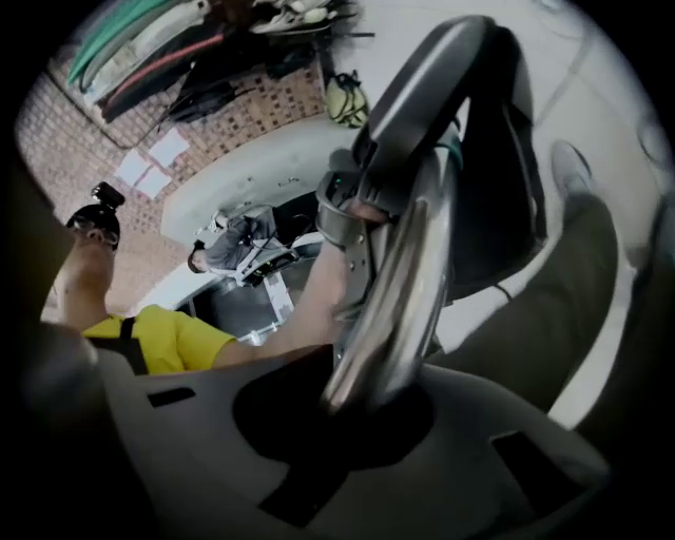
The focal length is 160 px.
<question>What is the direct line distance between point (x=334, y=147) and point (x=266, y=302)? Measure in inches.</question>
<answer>Approximately 67.0 inches</answer>
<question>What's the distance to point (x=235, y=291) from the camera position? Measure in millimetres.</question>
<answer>Approximately 1780 millimetres</answer>
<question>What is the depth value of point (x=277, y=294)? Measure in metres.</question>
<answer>Approximately 1.746 metres</answer>
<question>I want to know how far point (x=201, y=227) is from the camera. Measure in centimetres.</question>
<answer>Approximately 105.9 centimetres</answer>
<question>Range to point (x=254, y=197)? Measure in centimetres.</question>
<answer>Approximately 111.9 centimetres</answer>
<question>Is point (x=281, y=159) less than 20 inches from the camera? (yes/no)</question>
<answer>No</answer>
